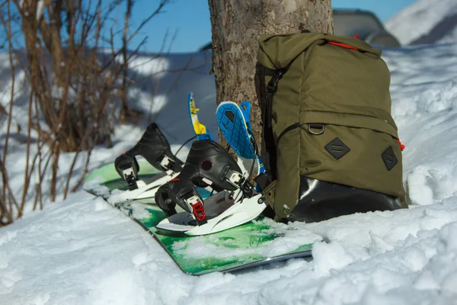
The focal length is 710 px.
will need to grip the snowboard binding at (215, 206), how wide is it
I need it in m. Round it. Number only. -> 0.2
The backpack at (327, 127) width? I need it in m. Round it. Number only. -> 0.3
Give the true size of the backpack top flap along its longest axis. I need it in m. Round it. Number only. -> 0.3
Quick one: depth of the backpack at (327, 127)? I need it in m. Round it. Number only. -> 1.8
